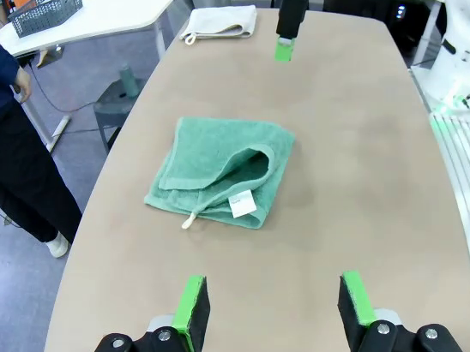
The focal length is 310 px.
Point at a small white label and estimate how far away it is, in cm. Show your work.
Pixel: (243, 205)
Opposite edges: (231, 207), (253, 200)
Size in the image = sqrt((253 - 231)^2 + (207 - 200)^2) = 23 px
Real size: about 3.2 cm
Distance = focal length * real size / size in the image = 310 * 3.2 / 23 = 43.1 cm
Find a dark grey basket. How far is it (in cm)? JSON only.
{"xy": [48, 9], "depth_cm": 81.0}
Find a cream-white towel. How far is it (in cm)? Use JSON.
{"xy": [225, 21], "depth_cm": 73.1}
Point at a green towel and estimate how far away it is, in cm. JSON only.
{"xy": [210, 157], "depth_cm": 49.0}
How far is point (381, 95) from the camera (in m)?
0.597
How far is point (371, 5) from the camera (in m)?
1.652
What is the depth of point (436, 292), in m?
0.374
